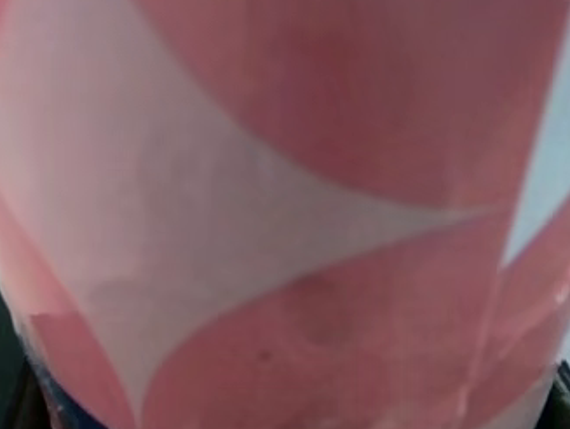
**Question:** Looking at this photo, what's the depth of pixel column 63, row 388? Use a full sentence.
**Answer:** By my estimate, pixel column 63, row 388 is 6.0cm from the camera.

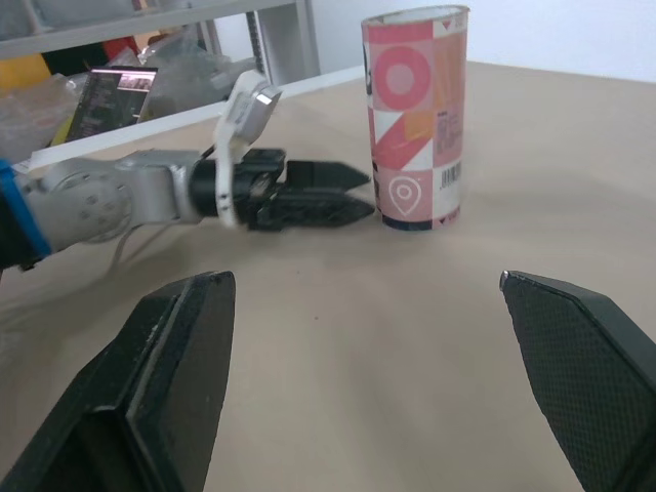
**Question:** Looking at this photo, what's the depth of pixel column 504, row 196? Use a full sentence.
**Answer:** By my estimate, pixel column 504, row 196 is 32.2cm from the camera.

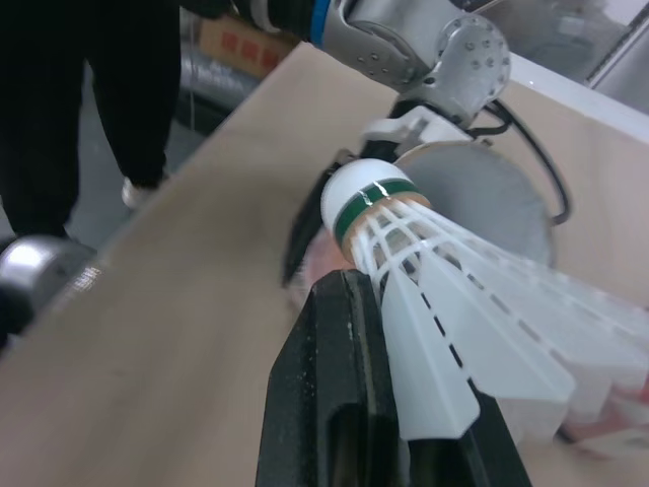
**Question:** Looking at this photo, what's the depth of pixel column 355, row 233? Use a full sentence.
**Answer:** By my estimate, pixel column 355, row 233 is 9.5cm from the camera.

